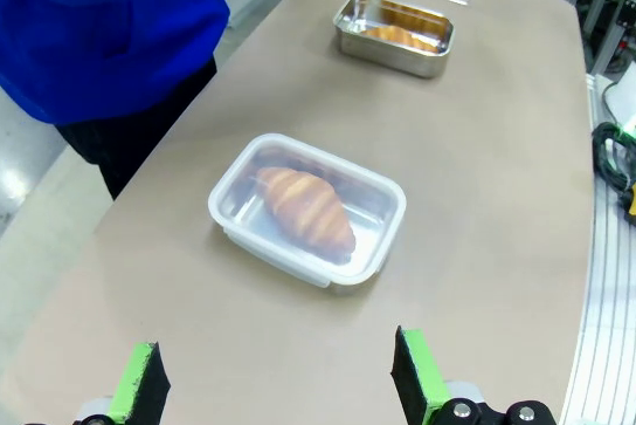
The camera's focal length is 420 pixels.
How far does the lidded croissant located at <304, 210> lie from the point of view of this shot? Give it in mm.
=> Estimated at 459 mm.
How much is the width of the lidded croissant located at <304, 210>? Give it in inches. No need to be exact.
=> Roughly 3 in.
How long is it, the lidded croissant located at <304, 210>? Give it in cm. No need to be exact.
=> around 13 cm
